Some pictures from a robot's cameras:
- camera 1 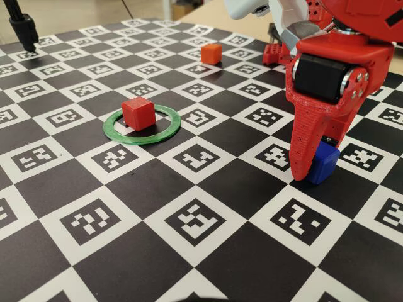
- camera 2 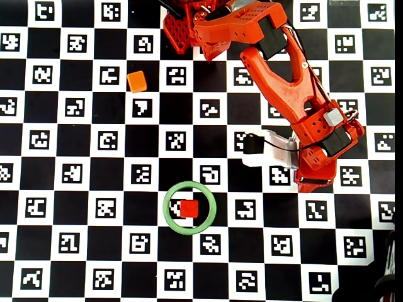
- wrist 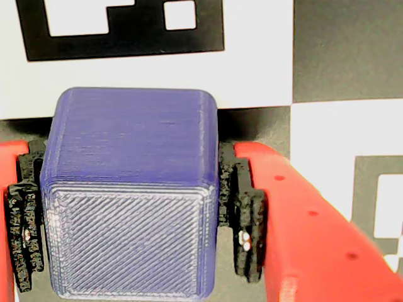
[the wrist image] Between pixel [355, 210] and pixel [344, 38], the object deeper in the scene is pixel [355, 210].
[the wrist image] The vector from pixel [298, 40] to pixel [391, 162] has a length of five centimetres.
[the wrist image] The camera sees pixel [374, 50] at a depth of twelve centimetres.
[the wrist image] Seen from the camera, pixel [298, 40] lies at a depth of twelve centimetres.
